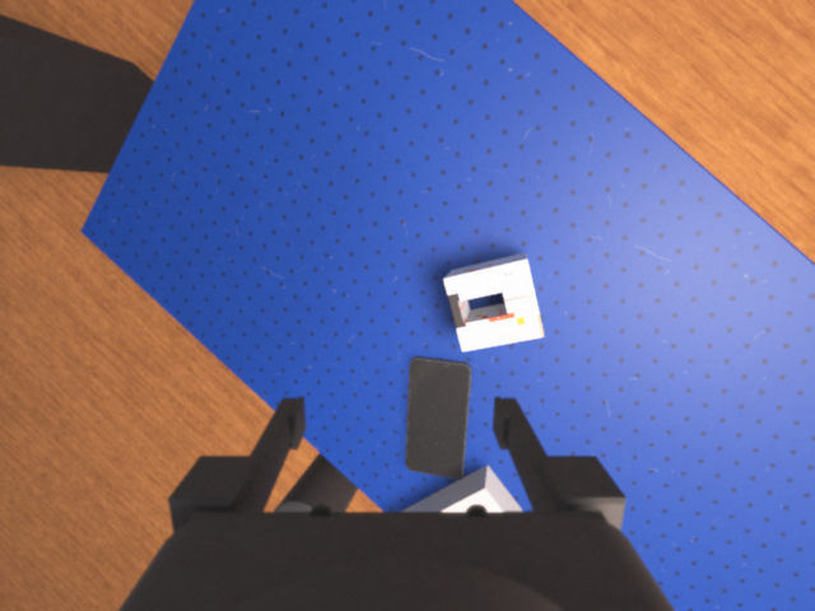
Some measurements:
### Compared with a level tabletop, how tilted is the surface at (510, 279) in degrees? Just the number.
0

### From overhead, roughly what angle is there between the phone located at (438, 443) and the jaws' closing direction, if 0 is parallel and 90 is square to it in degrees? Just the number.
88

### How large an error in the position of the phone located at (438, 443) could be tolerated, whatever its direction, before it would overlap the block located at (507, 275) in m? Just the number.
0.033

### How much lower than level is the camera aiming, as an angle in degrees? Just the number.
71

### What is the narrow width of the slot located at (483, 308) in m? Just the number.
0.024

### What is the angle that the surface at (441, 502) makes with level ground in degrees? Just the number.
90

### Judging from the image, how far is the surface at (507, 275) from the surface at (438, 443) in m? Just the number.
0.241

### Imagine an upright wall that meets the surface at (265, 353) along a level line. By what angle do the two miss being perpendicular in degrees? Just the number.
0

